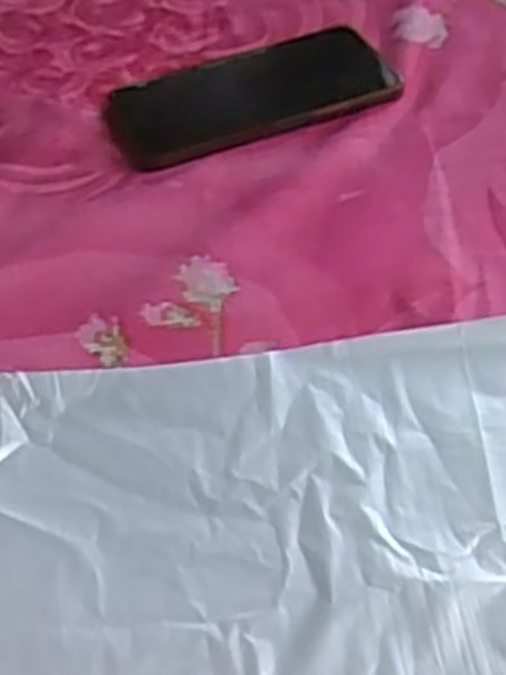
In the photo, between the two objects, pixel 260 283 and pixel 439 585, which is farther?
pixel 260 283

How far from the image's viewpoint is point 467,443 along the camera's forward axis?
399 mm

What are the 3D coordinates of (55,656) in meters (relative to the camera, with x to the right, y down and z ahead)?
(-0.073, 0.119, 0.340)

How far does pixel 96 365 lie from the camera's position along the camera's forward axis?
1.405 feet

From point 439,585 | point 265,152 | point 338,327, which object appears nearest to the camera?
point 439,585

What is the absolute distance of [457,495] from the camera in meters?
0.381

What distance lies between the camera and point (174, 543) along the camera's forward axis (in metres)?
0.372

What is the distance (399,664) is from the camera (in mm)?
333

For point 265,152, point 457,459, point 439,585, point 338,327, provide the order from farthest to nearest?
1. point 265,152
2. point 338,327
3. point 457,459
4. point 439,585

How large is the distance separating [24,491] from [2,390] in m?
0.054

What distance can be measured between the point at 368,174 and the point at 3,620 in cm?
30.0

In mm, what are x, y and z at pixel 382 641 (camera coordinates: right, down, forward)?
(47, 111, 340)

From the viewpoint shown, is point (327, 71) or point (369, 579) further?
point (327, 71)

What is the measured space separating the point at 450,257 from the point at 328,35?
7.56 inches

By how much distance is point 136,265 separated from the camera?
478 mm

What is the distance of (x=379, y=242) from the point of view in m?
0.480

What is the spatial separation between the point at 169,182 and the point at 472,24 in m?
0.226

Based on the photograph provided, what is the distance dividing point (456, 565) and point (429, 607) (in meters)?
0.021

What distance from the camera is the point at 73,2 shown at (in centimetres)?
63.2

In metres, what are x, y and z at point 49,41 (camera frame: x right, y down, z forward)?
(-0.132, -0.191, 0.609)

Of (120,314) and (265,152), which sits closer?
(120,314)

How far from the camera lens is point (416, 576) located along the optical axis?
1.173 feet

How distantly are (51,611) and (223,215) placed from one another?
231 mm
